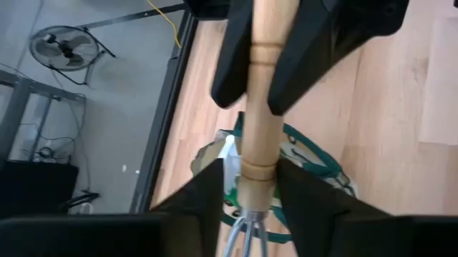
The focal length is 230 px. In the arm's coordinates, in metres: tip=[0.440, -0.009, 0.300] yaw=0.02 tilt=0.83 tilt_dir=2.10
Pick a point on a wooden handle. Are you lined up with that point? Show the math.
Wooden handle: at (255, 154)
Spot straight below the gripper: (252, 171)
Offset right in the picture: about 0.008 m
Offset up in the picture: about 0.004 m
Picture right, in the arm's axes = (cos(yaw), sin(yaw)) = (cos(0.02), sin(0.02)) = (1.000, 0.020)
Picture up, in the arm's axes = (-sin(yaw), cos(yaw)) = (-0.020, 1.000)
Move = offset right * picture right + offset up * picture up = 0.008 * (1.000, 0.020) + 0.004 * (-0.020, 1.000) = (0.008, 0.004) m
Target = tip + move = (0.440, -0.009) + (0.008, 0.004) = (0.448, -0.005) m
Length of the move = sqrt(0.008^2 + 0.004^2) = 0.009 m
Lined up (within 0.02 m)? 0.009 < 0.02, so yes
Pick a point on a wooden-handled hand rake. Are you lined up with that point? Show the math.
Wooden-handled hand rake: at (259, 107)
Spot straight below the gripper: (252, 171)
Offset right in the picture: about 0.014 m
Offset up in the picture: about 0.019 m
Picture right, in the arm's axes = (cos(yaw), sin(yaw)) = (cos(0.02), sin(0.02)) = (1.000, 0.020)
Picture up, in the arm's axes = (-sin(yaw), cos(yaw)) = (-0.020, 1.000)
Move = offset right * picture right + offset up * picture up = 0.014 * (1.000, 0.020) + 0.019 * (-0.020, 1.000) = (0.014, 0.019) m
Target = tip + move = (0.440, -0.009) + (0.014, 0.019) = (0.454, 0.010) m
Length of the move = sqrt(0.014^2 + 0.019^2) = 0.024 m
Lined up (within 0.02 m)? 0.024 >= 0.02, so no
